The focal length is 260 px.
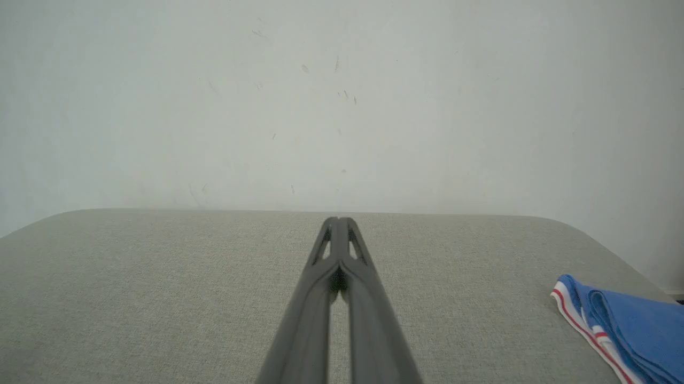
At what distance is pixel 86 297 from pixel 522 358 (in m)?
0.45

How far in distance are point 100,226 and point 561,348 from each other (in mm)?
658

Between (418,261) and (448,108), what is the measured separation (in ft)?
1.08

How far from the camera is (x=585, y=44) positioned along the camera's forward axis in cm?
43.9

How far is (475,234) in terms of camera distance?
39.7 centimetres

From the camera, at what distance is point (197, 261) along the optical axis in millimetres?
344

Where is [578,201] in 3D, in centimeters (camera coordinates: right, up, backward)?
(51.9, -2.2, -55.9)

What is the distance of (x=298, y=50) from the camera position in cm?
49.6

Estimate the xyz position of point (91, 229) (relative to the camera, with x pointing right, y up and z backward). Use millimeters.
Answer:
(-426, -64, -432)

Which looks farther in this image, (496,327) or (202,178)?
(202,178)

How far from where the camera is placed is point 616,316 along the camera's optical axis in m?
0.22

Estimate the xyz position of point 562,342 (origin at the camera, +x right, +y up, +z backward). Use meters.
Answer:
(0.205, -0.140, -0.233)

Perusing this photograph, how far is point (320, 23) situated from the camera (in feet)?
1.55

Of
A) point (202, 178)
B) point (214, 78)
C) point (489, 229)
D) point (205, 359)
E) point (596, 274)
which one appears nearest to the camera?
point (205, 359)

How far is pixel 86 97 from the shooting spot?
0.58 m

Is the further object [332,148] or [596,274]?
[332,148]

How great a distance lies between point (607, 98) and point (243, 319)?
0.70m

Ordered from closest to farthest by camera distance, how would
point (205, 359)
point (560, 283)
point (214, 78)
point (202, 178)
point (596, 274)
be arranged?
point (205, 359) → point (560, 283) → point (596, 274) → point (214, 78) → point (202, 178)

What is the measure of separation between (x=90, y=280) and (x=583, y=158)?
0.85m

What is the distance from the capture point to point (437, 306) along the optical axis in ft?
0.89

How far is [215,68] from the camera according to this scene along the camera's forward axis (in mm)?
525

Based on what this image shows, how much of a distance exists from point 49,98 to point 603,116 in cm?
121.8

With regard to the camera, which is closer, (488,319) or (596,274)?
(488,319)
